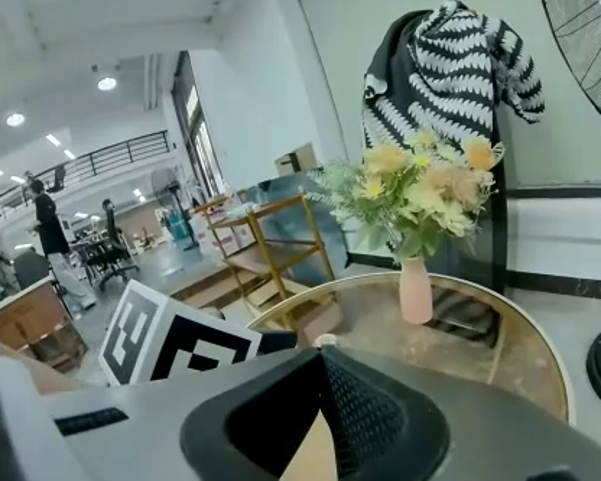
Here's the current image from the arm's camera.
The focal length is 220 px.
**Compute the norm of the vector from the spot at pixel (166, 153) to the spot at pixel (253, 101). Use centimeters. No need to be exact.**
534 cm

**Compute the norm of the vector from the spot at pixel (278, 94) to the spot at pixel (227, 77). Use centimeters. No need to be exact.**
102 cm

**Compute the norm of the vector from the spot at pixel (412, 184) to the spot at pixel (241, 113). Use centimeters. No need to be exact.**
242 cm

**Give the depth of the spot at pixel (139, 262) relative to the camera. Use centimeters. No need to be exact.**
341 cm

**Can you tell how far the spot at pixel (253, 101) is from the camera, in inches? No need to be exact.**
74 in

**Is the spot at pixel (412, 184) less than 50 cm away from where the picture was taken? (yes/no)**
yes

